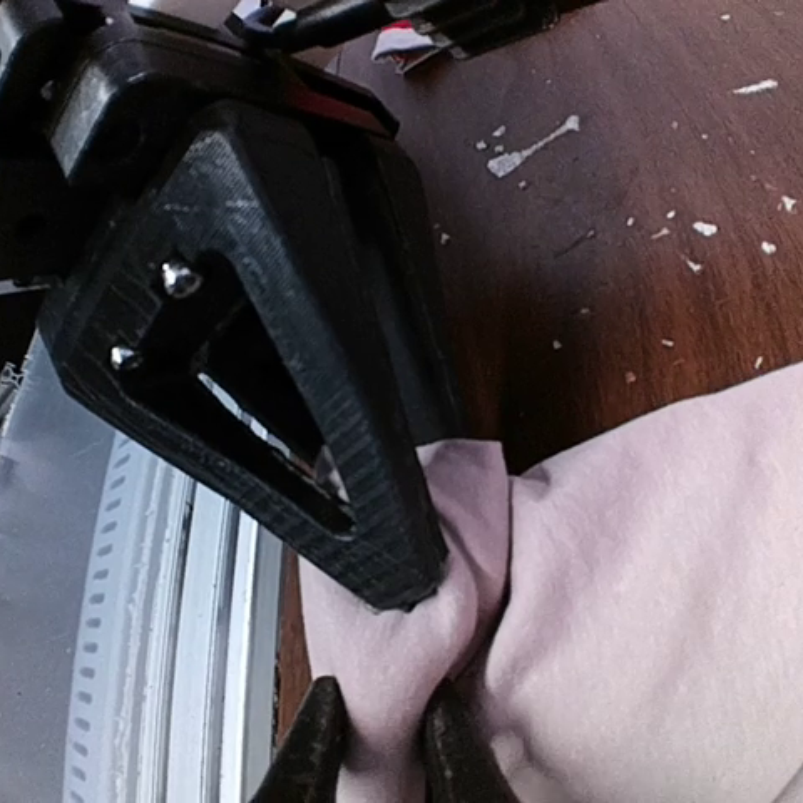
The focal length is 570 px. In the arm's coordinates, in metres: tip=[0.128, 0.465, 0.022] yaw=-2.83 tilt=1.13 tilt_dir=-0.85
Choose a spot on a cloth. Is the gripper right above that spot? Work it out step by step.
Cloth: at (693, 639)
Where the gripper would land: (385, 702)
Offset right in the picture ≈ 0.053 m
Offset up in the picture ≈ 0.004 m
Picture right, in the arm's axes = (cos(yaw), sin(yaw)) = (cos(-2.83), sin(-2.83)) = (-0.952, -0.307)
Picture up, in the arm's axes = (-sin(yaw), cos(yaw)) = (0.307, -0.952)
Move = offset right * picture right + offset up * picture up = 0.053 * (-0.952, -0.307) + 0.004 * (0.307, -0.952) = (-0.049, -0.020) m
Goal = tip + move = (0.128, 0.465) + (-0.049, -0.020) = (0.079, 0.445) m
Length of the move = sqrt((-0.049)^2 + (-0.020)^2) = 0.053 m
Lined up (within 0.02 m)? 0.053 >= 0.02, so no
